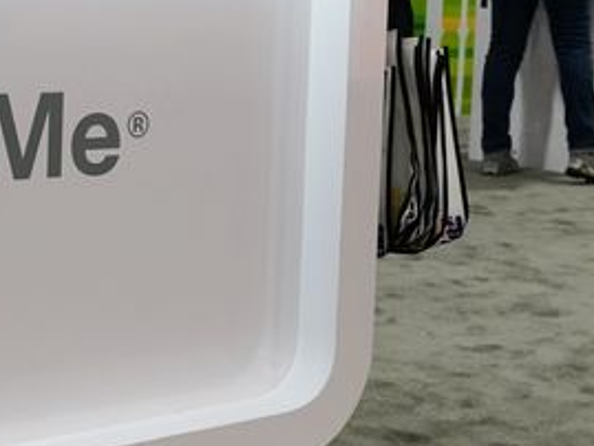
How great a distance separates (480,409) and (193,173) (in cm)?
86

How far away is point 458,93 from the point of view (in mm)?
6574

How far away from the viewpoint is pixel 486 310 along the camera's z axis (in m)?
3.28

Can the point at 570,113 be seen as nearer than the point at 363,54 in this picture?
No

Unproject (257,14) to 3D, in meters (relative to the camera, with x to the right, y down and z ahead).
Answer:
(-0.05, -0.28, 1.96)

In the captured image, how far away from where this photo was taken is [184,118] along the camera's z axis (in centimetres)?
192

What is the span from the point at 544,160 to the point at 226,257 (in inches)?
137

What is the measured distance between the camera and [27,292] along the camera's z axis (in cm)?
181

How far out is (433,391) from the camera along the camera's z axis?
105 inches

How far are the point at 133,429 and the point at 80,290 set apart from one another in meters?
0.20

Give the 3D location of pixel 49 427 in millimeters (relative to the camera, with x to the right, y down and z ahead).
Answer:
(-310, 256, 1872)

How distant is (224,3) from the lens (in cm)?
192

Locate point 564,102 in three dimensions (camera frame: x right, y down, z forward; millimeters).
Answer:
(909, -415, 5186)

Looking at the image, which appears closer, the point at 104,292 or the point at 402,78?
the point at 104,292

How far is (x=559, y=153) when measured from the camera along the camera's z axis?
17.4ft

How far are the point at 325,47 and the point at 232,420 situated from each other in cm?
51

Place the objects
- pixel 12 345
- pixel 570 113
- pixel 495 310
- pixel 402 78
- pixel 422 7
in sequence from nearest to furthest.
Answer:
pixel 12 345 < pixel 402 78 < pixel 495 310 < pixel 570 113 < pixel 422 7

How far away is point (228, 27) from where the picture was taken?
6.35 ft

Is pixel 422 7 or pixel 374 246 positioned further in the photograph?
pixel 422 7

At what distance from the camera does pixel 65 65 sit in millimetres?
1779

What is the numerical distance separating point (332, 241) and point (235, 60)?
0.93 ft

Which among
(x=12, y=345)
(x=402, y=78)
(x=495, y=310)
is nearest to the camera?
(x=12, y=345)

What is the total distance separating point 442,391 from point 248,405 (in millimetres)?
702
